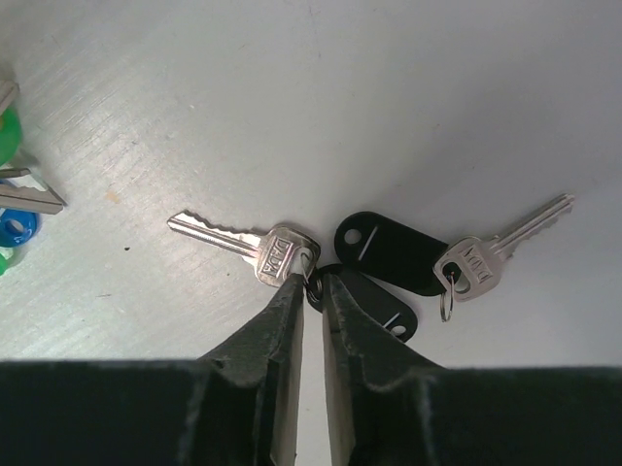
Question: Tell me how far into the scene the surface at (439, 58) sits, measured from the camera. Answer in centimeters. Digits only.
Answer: 12.2

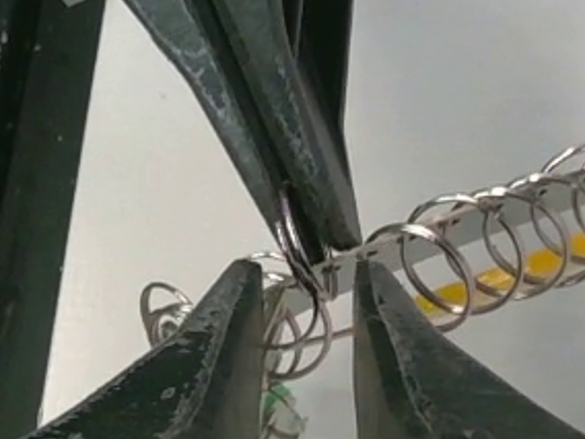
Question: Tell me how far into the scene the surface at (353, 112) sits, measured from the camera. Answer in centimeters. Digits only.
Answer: 37.5

